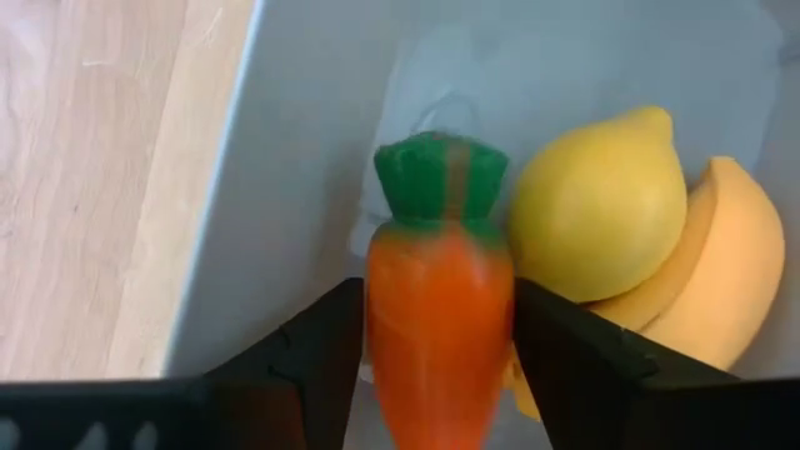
Q: If the gripper's fingertips are the origin and the axes are the camera's (x right, y down, z forward), what are the orange carrot's coordinates in cm?
A: (-0.3, 0.3, -2.4)
Q: Could you estimate the x, y, z coordinates of the curved yellow banana relative to the camera? I'd like them in cm, and the axes are x right, y down, z forward.
A: (8.1, 1.1, 10.3)
